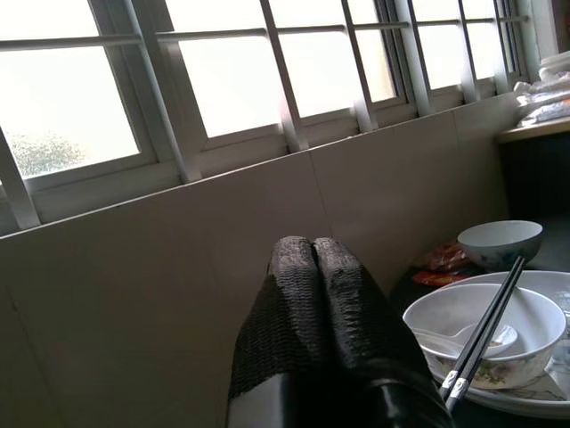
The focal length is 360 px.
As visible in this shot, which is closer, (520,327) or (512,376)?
(512,376)

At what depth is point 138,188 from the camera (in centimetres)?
46.0

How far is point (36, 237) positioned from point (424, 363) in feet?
1.197

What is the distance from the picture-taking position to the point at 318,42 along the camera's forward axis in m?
0.646

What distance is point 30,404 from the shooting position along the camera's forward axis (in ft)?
1.067

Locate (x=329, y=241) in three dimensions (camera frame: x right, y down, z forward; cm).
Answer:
(1.1, 0.7, 9.2)

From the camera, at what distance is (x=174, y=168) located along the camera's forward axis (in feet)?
1.588

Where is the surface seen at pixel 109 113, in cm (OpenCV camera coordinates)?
(-22.3, -12.8, 45.5)

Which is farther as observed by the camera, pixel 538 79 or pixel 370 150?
pixel 538 79

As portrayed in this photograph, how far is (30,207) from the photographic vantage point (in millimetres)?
375

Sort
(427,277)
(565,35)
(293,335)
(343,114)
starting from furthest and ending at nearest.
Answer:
(565,35)
(343,114)
(427,277)
(293,335)

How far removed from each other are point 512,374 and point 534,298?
9.4 cm

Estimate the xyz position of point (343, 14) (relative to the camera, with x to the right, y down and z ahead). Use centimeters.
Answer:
(10.6, -36.0, 64.2)

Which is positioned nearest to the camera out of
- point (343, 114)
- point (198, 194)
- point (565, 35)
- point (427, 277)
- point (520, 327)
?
point (520, 327)

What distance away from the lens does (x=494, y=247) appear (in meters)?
0.477

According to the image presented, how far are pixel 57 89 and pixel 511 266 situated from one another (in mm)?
618

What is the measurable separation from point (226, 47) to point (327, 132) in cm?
22.2

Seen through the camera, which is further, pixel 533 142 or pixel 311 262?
pixel 533 142

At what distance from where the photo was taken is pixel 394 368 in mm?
60

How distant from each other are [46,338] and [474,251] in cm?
51.9

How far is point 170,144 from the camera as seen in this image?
0.477 metres

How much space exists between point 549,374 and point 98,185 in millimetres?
499

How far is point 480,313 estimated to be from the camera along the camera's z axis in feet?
1.211
